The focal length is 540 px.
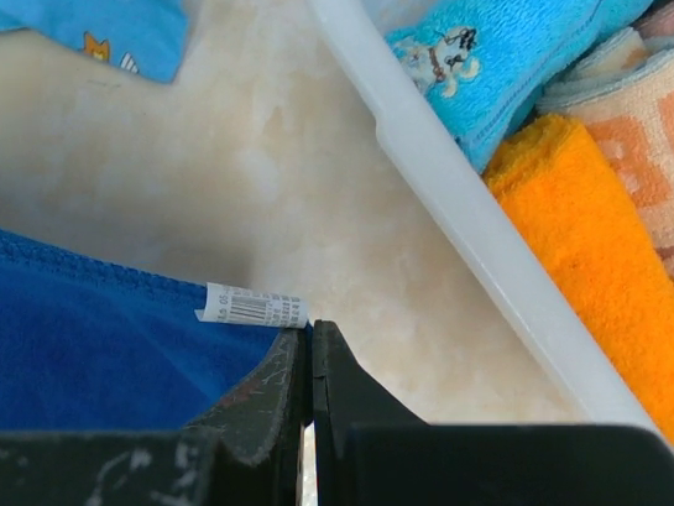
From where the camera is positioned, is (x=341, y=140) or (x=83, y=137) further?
(x=341, y=140)

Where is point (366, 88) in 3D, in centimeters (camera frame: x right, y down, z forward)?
(0.7, -4.2, 13.6)

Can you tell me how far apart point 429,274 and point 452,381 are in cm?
5.2

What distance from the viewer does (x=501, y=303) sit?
14.8 centimetres

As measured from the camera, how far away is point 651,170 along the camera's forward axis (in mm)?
205

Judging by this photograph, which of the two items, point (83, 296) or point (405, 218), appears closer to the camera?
point (83, 296)

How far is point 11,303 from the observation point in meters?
0.166

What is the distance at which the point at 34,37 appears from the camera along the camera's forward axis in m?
0.214

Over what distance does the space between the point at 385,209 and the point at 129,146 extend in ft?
0.376

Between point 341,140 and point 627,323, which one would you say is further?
point 341,140

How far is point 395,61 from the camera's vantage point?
5.47 inches

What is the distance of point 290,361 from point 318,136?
0.152m

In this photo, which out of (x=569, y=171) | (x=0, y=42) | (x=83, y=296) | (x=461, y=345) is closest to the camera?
(x=83, y=296)

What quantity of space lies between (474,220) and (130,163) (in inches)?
5.87

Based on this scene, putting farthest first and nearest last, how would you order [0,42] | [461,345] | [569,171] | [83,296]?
1. [461,345]
2. [0,42]
3. [569,171]
4. [83,296]

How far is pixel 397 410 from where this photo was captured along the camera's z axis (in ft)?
0.283

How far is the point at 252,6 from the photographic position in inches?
9.21

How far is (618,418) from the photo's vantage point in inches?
5.98

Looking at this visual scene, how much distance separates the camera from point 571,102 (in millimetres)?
214

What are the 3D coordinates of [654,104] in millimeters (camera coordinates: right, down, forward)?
(114, -53, 193)

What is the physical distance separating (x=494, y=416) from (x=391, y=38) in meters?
0.179

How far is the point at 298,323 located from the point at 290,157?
4.48 inches

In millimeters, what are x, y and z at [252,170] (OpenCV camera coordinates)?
(-37, -36, 234)
